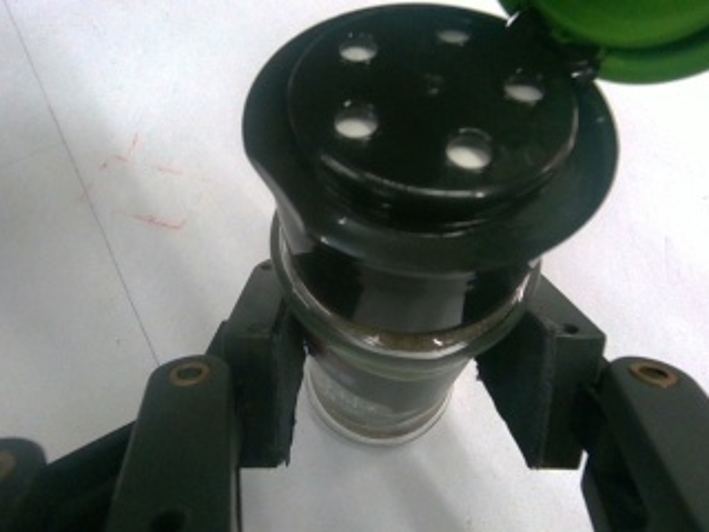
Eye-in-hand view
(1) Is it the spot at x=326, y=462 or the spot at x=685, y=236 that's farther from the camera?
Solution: The spot at x=685, y=236.
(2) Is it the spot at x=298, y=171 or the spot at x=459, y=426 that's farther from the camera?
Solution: The spot at x=459, y=426.
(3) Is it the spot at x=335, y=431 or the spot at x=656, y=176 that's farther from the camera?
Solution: The spot at x=656, y=176.
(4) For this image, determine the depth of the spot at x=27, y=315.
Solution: 0.15 m.
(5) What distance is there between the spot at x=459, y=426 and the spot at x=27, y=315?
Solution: 0.14 m.
